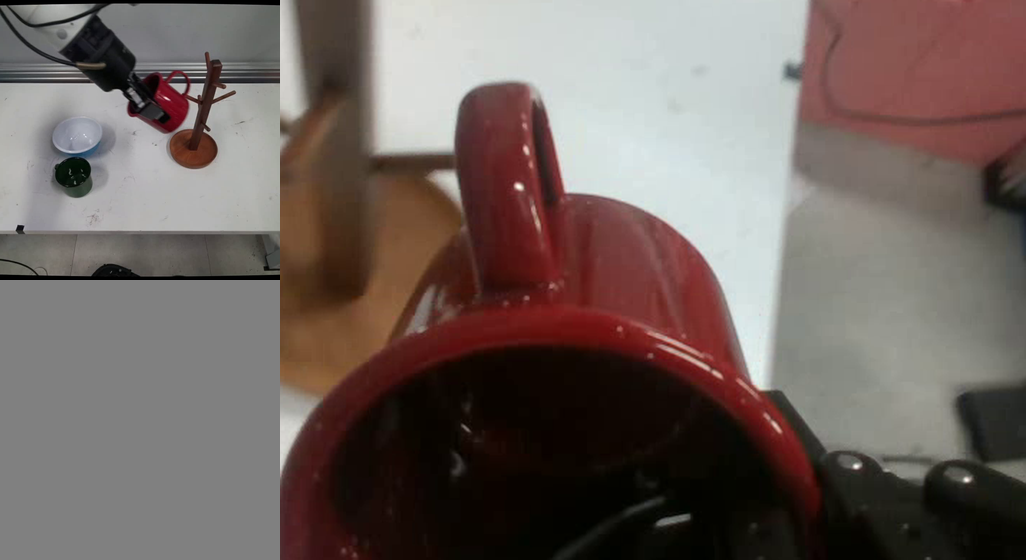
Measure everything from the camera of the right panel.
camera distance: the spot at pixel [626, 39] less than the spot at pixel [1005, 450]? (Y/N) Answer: Y
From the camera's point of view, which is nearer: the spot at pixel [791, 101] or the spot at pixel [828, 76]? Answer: The spot at pixel [791, 101] is nearer.
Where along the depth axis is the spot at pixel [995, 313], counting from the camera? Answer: Approximately 1.36 m.
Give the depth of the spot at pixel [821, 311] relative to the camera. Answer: Depth: 1.27 m.
